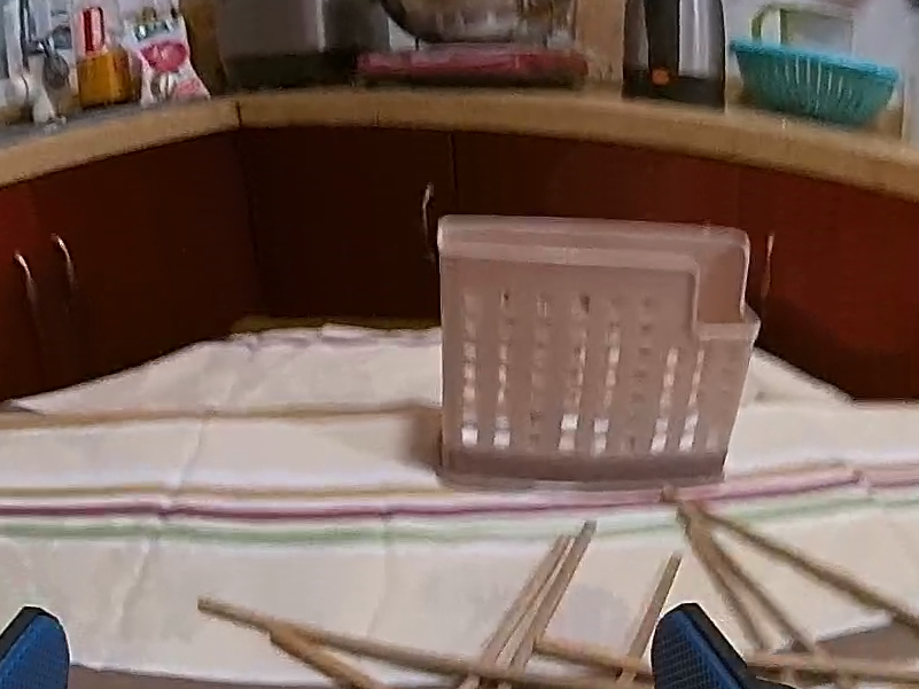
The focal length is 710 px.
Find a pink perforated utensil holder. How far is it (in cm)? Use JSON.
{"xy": [600, 346], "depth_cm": 35.9}
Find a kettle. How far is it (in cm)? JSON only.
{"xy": [677, 10], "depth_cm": 72.5}
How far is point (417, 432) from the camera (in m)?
0.472
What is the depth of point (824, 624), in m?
0.292
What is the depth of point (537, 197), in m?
0.803
